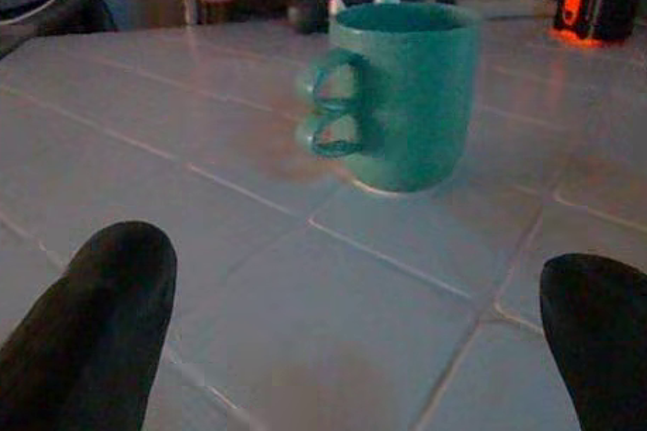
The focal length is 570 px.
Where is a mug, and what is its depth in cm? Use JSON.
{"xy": [403, 58], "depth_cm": 27.0}
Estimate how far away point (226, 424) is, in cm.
18.7
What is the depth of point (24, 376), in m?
0.063
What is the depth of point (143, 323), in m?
0.083
